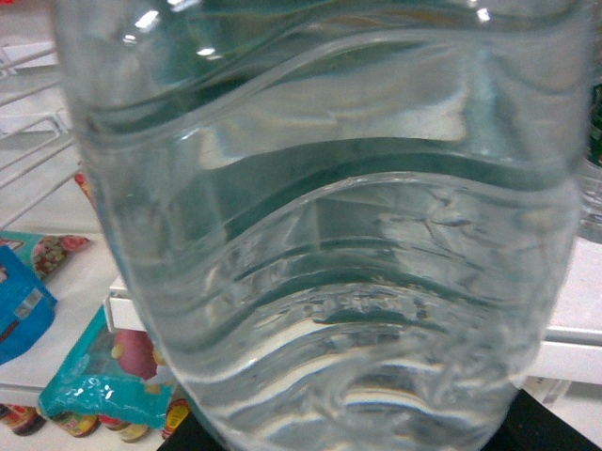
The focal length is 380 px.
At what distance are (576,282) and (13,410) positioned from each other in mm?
712

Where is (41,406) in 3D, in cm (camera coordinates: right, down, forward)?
(-35.8, 22.7, 49.7)

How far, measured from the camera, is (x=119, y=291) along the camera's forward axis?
0.971 feet

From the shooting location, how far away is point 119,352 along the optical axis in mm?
503

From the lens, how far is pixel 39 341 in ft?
1.94

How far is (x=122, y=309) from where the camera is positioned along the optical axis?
0.29m

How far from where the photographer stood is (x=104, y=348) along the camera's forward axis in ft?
1.70

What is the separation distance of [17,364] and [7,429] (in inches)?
3.57

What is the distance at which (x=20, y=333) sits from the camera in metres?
0.57

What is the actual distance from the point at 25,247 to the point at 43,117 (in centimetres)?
26.6

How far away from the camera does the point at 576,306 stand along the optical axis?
245mm

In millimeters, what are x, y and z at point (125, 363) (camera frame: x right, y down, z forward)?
(-244, 168, 492)

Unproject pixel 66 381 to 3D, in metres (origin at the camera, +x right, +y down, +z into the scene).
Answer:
(-0.331, 0.197, 0.505)

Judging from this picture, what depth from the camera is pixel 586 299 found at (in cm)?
24.9

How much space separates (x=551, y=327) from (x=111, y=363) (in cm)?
50.3

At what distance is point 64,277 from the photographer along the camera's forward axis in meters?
0.70
